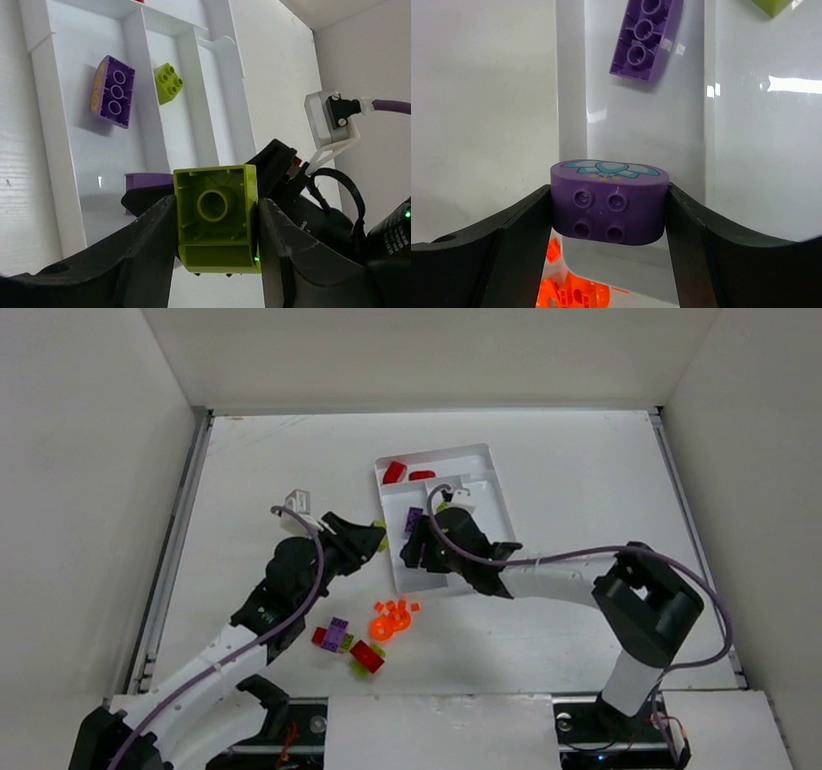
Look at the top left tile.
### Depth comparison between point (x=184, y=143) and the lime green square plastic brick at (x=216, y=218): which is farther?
The farther one is point (x=184, y=143).

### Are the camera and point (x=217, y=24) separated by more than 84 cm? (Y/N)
N

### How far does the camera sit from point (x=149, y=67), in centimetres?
Its depth is about 35.9 cm.

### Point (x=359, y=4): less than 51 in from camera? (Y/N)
Y

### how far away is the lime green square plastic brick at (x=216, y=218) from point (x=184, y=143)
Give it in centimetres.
Straight line: 27.9 cm.

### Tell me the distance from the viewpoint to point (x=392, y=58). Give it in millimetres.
Somewhere near 765 mm.

